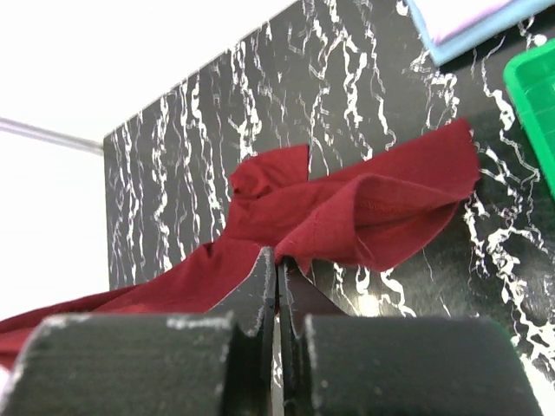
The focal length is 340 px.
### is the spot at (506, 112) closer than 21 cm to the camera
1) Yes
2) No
2

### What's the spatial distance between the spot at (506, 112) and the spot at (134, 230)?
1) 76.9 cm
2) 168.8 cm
1

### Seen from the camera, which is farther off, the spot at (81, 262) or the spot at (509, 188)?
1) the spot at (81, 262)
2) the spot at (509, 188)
1

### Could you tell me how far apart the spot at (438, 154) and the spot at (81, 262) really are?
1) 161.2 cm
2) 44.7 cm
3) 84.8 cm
3

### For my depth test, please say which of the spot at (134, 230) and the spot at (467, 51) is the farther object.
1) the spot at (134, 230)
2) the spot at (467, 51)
1

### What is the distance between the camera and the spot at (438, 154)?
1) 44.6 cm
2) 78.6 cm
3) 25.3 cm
1

